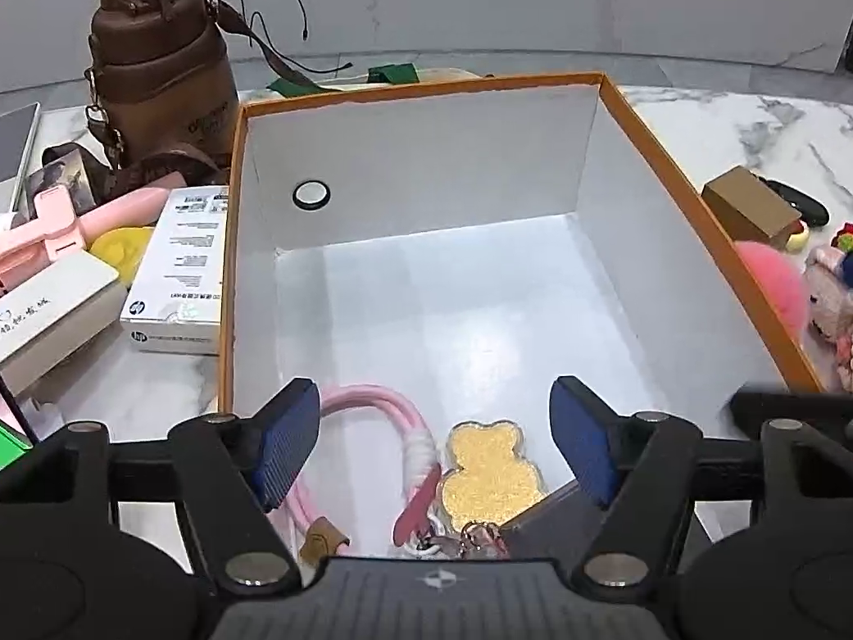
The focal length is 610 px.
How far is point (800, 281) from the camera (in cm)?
29.6
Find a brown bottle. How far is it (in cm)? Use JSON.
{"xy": [157, 66], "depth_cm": 37.7}
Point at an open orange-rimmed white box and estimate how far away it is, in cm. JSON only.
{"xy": [681, 182], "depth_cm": 27.9}
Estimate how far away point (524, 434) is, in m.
0.306
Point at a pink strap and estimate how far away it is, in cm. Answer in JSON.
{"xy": [400, 406], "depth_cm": 30.7}
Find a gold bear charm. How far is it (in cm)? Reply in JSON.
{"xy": [492, 475], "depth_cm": 27.8}
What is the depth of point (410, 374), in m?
0.333
